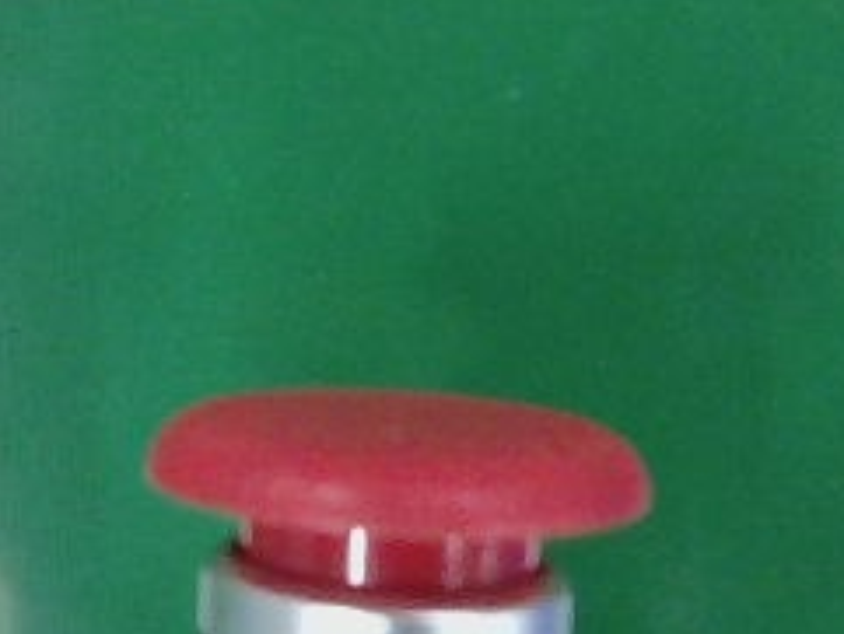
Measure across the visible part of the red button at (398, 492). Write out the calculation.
Real size ≈ 4.0 cm
Endpoints: (151, 478), (647, 507)
Apparent size = sqrt((647 - 151)^2 + (507 - 478)^2) = 497 px
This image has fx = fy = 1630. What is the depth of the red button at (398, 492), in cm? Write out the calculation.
Distance = focal length * real size / apparent size = 1630 * 4.0 / 497 = 13.1 cm
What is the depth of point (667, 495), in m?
0.180
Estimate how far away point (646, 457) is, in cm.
18.0
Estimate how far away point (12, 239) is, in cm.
17.8
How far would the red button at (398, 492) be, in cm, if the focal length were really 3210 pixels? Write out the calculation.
Distance = focal length * real size / apparent size = 3210 * 4.0 / 497 = 25.8 cm
